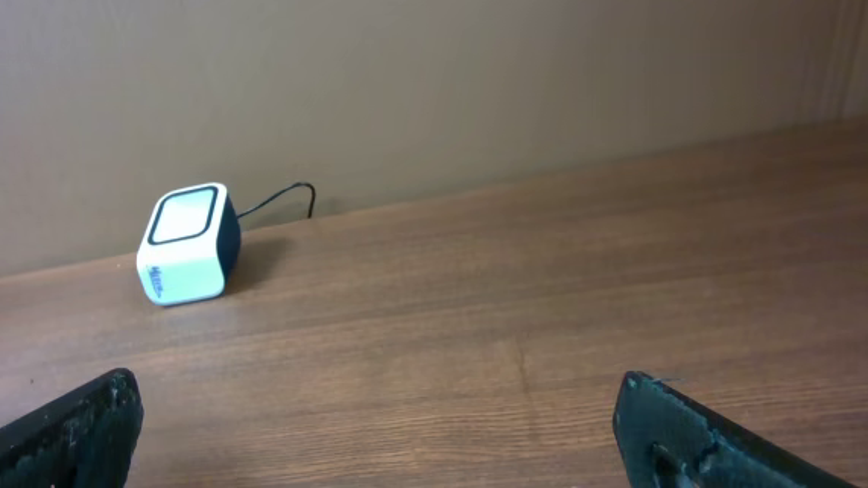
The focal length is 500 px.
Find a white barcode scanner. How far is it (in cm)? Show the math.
Location: (192, 239)
Edges: (139, 253), (239, 235)
Size in pixels = √((239 - 139)² + (253 - 235)²) = 102 px
Real size ≈ 10.7 cm
Distance from the camera = focal length · real size / size in pixels = 500 · 10.7 / 102 = 52.5 cm
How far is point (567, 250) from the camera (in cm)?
45.7
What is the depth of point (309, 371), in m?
0.385
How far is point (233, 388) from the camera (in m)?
0.387
